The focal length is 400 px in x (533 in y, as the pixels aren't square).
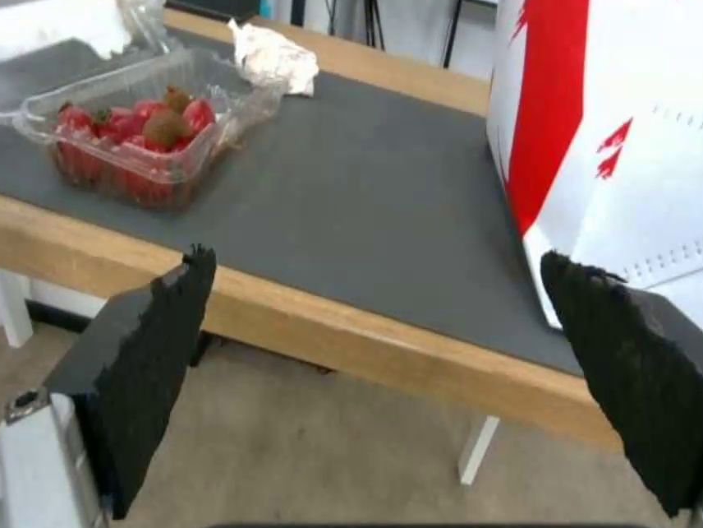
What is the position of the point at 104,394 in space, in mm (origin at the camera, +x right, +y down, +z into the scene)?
(-46, 18, 73)

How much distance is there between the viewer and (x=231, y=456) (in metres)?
0.978

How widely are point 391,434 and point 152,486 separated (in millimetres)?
614

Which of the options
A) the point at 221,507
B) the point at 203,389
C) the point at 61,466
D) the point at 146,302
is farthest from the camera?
the point at 203,389

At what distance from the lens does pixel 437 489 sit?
41.44 inches

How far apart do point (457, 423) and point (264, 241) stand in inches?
43.80

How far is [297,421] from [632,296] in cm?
106.9

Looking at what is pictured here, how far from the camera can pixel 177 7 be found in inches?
26.57

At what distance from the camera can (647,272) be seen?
20.8cm

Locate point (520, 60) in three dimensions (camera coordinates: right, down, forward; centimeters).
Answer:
(10.9, -9.9, 25.7)

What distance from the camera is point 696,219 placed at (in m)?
0.194

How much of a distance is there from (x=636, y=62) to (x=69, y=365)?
9.12 inches

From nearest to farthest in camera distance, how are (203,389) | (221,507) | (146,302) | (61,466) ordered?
(61,466), (146,302), (221,507), (203,389)

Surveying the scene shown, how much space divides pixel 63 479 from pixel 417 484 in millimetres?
1093

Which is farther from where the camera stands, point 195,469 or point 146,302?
point 195,469

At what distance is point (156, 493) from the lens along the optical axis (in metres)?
0.880

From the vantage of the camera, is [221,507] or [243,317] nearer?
[243,317]

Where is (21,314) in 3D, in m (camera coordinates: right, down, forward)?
(-0.924, 0.106, 1.100)

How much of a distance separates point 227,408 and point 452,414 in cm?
66.9

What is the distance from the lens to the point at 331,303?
0.730ft

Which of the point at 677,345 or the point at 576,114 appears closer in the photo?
the point at 677,345

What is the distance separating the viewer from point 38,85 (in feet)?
1.038

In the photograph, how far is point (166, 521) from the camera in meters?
0.846
